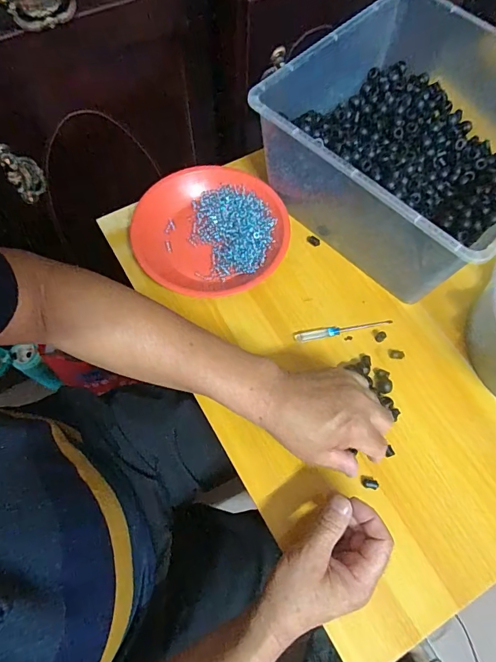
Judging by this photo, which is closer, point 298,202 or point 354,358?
point 354,358

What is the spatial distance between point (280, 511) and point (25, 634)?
246mm

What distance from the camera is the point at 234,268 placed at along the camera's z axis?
1.725 ft

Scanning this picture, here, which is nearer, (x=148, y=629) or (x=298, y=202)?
(x=148, y=629)

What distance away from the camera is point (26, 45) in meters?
0.429

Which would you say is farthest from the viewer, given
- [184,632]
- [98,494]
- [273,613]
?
[184,632]

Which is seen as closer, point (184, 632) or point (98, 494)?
point (98, 494)

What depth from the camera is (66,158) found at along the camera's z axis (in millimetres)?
569

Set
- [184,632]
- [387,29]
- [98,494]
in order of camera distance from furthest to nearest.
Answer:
[387,29]
[184,632]
[98,494]

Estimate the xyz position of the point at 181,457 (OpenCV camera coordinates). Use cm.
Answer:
(-8.9, 17.2, 52.7)

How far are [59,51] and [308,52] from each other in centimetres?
27.5

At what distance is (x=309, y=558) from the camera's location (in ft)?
1.075

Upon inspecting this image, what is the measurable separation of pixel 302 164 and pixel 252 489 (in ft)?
1.234

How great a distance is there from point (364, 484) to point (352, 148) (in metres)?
0.429

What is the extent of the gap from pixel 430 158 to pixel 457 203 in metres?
0.092

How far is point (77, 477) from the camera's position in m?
0.360

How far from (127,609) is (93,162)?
0.554m

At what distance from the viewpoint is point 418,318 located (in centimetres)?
51.5

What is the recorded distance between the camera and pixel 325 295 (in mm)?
524

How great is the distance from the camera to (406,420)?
45.4 centimetres

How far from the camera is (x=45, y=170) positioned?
55.4cm

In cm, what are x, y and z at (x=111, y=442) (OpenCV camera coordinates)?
(-16.4, 13.8, 47.9)

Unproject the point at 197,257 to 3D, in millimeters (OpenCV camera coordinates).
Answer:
(-66, -92, 538)
